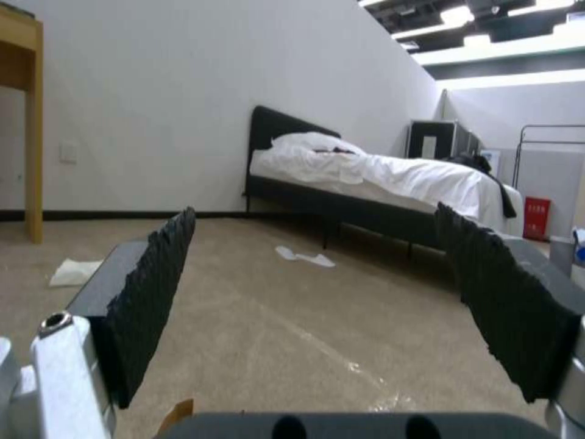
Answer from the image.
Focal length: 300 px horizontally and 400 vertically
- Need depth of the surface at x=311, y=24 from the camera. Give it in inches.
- It's about 129.4 in away.
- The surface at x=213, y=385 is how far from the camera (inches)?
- 29.9 in.
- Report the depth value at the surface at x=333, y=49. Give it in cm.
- About 357.0 cm from the camera.
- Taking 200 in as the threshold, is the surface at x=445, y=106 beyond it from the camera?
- yes
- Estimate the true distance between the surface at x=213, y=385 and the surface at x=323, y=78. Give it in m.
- Approximately 3.212 m.
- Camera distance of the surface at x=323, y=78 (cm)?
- It's 350.6 cm away.
